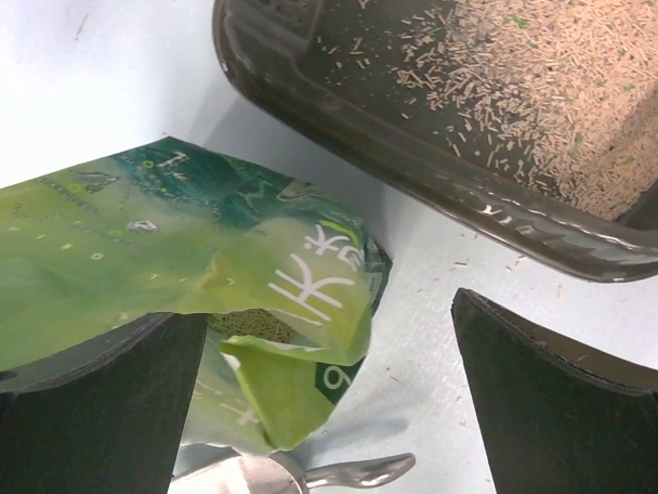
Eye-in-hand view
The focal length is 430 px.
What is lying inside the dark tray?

Lots of small tan pellets are in the dark tray.

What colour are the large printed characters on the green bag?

White

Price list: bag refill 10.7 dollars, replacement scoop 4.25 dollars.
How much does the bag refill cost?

10.7 dollars

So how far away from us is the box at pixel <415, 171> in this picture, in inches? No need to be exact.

10 inches

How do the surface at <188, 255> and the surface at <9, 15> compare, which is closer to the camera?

the surface at <188, 255>

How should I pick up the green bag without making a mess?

Keep its open end facing up

